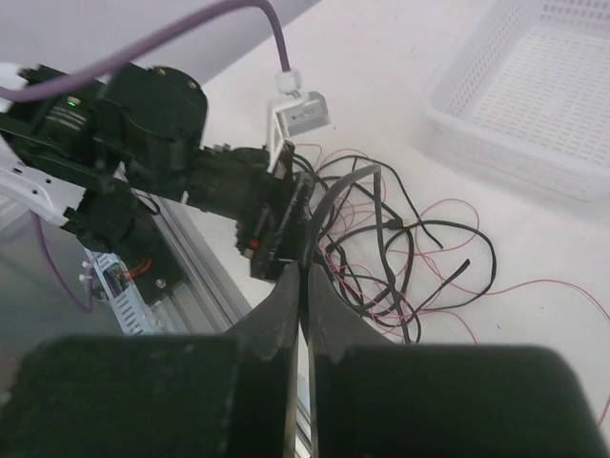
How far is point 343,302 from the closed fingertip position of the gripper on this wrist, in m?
0.046

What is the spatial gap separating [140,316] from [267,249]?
31.2 cm

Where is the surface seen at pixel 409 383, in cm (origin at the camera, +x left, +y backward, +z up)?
(-0.9, -3.2, -1.3)

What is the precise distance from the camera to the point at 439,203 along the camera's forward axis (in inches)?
19.66

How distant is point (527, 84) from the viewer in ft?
1.795

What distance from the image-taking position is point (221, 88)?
72.8 centimetres

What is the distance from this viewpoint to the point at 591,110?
50.2 cm

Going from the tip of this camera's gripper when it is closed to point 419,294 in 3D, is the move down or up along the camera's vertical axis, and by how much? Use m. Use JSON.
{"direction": "down", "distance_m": 0.056}

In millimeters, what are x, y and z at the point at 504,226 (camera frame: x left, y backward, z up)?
(-249, -463, 9)

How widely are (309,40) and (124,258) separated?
0.534 m

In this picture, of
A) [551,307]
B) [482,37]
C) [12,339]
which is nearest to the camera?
[551,307]

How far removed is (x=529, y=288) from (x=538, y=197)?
0.406 feet

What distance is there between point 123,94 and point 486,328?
416 mm

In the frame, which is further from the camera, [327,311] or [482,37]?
[482,37]

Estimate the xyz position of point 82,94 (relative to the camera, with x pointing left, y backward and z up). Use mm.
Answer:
(168, -277, 105)

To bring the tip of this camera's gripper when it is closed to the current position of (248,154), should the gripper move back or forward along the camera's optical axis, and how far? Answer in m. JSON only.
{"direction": "forward", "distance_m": 0.186}

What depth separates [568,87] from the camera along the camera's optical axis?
1.731ft

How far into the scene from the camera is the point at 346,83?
649 mm

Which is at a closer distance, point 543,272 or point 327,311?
point 327,311

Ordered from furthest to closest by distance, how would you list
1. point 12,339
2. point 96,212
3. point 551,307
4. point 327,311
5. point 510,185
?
1. point 12,339
2. point 510,185
3. point 96,212
4. point 551,307
5. point 327,311

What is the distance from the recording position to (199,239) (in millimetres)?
569

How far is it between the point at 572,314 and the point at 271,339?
44.3 cm

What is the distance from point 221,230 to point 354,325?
500 mm

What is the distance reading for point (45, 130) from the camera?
0.269 m

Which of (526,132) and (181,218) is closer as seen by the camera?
(526,132)

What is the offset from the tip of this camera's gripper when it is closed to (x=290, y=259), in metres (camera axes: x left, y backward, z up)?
(0.013, -0.184, -0.005)

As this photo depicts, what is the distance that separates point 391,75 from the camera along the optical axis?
63.2cm
